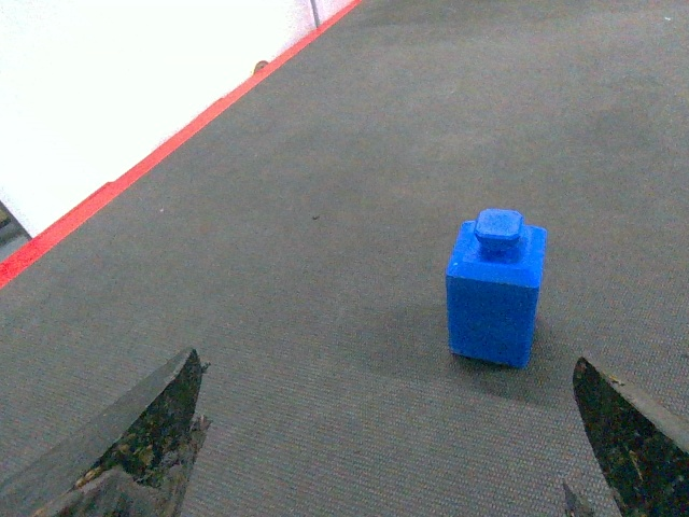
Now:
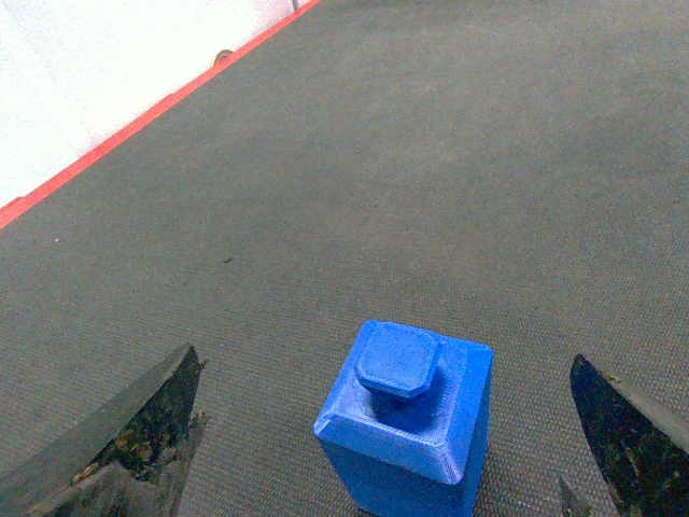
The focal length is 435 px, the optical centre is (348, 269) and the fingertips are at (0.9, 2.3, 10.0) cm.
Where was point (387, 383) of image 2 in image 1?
[495, 234]
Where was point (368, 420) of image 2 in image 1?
[481, 262]
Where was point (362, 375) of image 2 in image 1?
[479, 233]
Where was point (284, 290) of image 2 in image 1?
[368, 235]
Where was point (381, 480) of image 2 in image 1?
[482, 306]
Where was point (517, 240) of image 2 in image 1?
[541, 196]
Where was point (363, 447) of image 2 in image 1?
[478, 276]
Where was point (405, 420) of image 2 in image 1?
[502, 260]
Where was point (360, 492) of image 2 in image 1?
[460, 330]
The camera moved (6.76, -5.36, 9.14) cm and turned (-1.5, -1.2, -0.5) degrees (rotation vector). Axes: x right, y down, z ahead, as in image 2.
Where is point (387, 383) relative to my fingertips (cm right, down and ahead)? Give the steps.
Match in image 1: (495, 234)
Lens distortion: small
Corrected for the turn = (495, 234) rotated by (1.5, 1.2, 0.5) degrees = (506, 224)
Shift in y = 224 - 383 = -159 px
Pixels from centre = 224 - 269 = -45 px
Depth = (focal length * move down - pixels from centre * move ahead) / shift = (435 * (-5.36) - (-45) * 9.14) / (-159) = (-2331.6 - (-411.3)) / (-159) = -1920.3 / (-159) = 12.1 cm
Right of the camera = (x - centre x) * depth / focal length = (387 - 348) * 12.1 / 435 = 1.1 cm
Down from the camera = (y - centre y) * depth / focal length = (383 - 269) * 12.1 / 435 = 3.2 cm
From the fingertips = (right, down, depth) - fingertips = (1.1, 3.2, 12.1) - (0.9, 2.3, 10.0) = (0.2, 0.9, 2.1) cm
Between the fingers? no
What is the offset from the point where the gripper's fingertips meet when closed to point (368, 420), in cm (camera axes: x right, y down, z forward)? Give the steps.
Match in image 1: (481, 262)
Lens distortion: small
Corrected for the turn = (481, 262) rotated by (1.5, 1.2, 0.5) degrees = (491, 252)
Shift in y = 252 - 420 = -168 px
Pixels from centre = 252 - 269 = -17 px
Depth = (focal length * move down - pixels from centre * move ahead) / shift = (435 * (-5.36) - (-17) * 9.14) / (-168) = (-2331.6 - (-155.38)) / (-168) = -2176.22 / (-168) = 13.0 cm
Right of the camera = (x - centre x) * depth / focal length = (368 - 348) * 13.0 / 435 = 0.6 cm
Down from the camera = (y - centre y) * depth / focal length = (420 - 269) * 13.0 / 435 = 4.5 cm
From the fingertips = (right, down, depth) - fingertips = (0.6, 4.5, 13.0) - (0.9, 2.3, 10.0) = (-0.3, 2.2, 3.0) cm
Between the fingers? no
